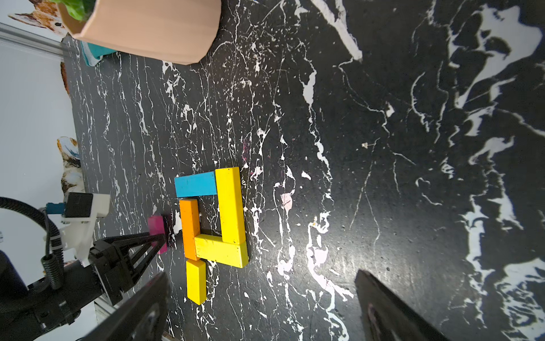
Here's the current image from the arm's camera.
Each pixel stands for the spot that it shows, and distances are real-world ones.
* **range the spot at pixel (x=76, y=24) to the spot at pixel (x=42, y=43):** 0.668 m
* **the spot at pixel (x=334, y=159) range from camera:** 0.181 m
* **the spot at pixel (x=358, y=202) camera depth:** 0.174 m
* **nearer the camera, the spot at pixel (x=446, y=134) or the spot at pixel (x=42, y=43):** the spot at pixel (x=446, y=134)
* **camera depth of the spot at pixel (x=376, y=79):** 0.157 m
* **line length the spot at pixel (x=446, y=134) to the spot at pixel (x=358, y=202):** 0.078 m
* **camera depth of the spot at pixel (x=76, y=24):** 0.180 m
